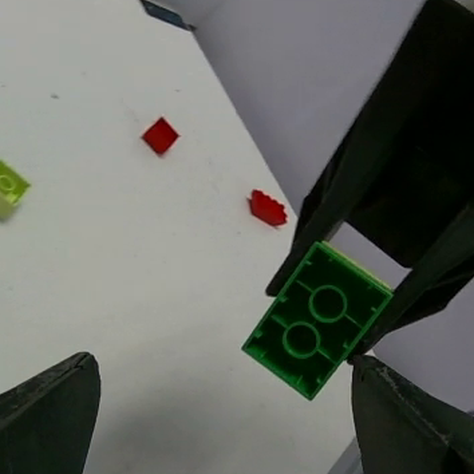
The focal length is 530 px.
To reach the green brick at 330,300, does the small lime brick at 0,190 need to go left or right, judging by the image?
right
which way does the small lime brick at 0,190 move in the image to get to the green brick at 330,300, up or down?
down
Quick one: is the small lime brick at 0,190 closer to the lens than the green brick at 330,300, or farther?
farther
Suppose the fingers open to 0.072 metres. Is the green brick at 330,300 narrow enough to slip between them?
yes
